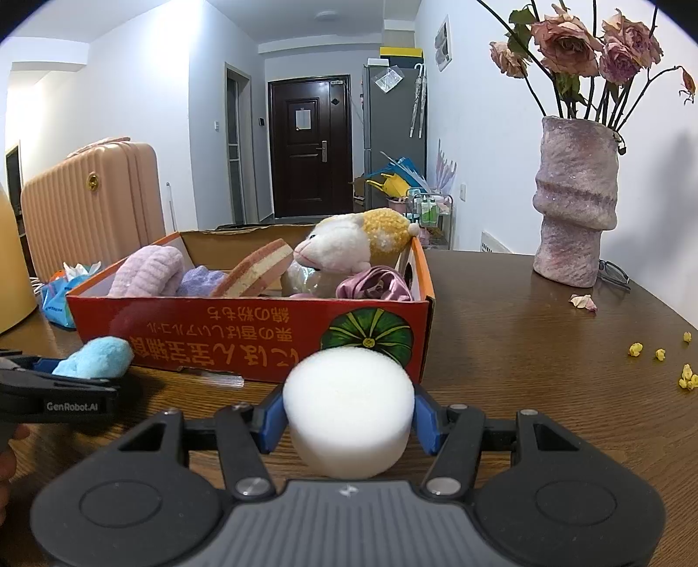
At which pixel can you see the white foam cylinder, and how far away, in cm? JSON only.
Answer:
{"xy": [348, 406], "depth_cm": 11.7}

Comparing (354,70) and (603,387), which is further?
(354,70)

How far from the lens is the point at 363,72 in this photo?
2308mm

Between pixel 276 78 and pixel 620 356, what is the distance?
16.407 feet

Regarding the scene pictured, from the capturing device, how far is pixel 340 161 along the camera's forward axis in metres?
4.271

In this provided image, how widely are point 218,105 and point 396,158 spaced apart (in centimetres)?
189.2

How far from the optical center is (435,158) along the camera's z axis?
228.3cm

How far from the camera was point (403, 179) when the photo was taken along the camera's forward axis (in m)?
2.411

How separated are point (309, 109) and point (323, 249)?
15.320ft

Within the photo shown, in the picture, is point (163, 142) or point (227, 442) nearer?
point (227, 442)

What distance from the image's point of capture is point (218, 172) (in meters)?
2.866

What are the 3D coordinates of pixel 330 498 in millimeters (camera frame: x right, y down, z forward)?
(-4, 34, 53)

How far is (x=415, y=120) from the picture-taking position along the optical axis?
8.152 feet

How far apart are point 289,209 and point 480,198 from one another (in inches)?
147.96

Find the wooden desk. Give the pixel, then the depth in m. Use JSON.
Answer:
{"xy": [524, 332], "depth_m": 0.295}

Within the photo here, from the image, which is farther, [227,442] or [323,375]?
[323,375]

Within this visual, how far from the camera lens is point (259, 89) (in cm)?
353.5

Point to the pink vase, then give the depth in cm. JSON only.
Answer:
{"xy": [576, 205], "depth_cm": 33.9}

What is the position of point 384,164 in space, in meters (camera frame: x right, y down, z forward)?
(0.311, -1.353, 2.688)

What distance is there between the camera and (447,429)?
0.093m
